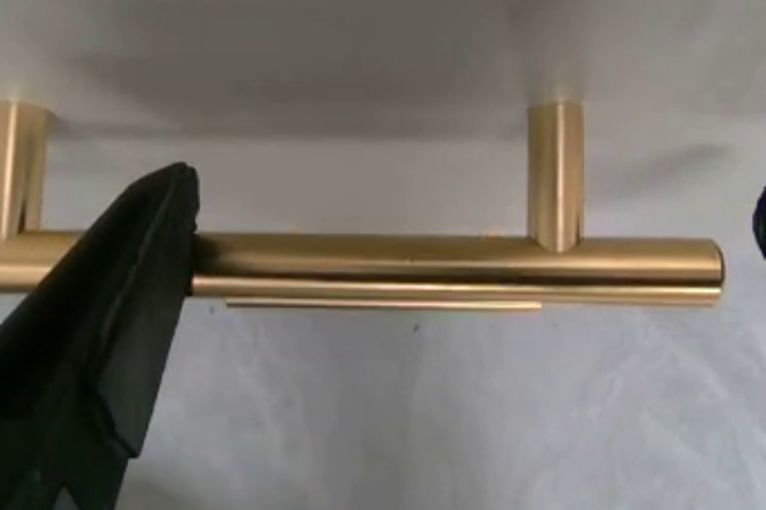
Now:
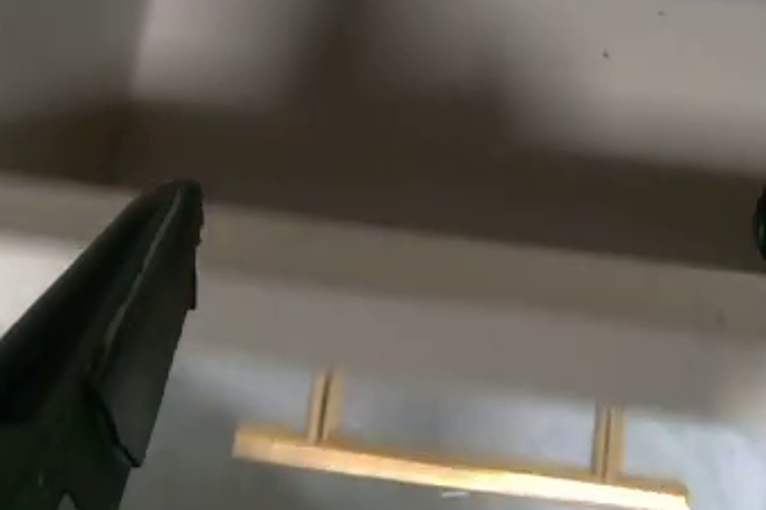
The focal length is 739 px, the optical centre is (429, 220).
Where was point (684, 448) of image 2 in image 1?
[704, 459]
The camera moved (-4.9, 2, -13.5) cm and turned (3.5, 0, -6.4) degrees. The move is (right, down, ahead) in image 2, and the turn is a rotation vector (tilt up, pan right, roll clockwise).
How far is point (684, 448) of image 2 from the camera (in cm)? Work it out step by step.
Match in image 1: (704, 459)
Lens distortion: small
Corrected for the turn = (704, 459) rotated by (-3.5, 0, 6.4) degrees = (679, 540)
Shift in y = 540 - 448 = 92 px
Pixels from centre = 540 - 220 = 320 px
Depth = (focal length × move down - pixels from centre × move ahead) / shift = (739 × 2 - 320 × (-13.5)) / 92 = (1478 - (-4320)) / 92 = 5798 / 92 = 63.0 cm
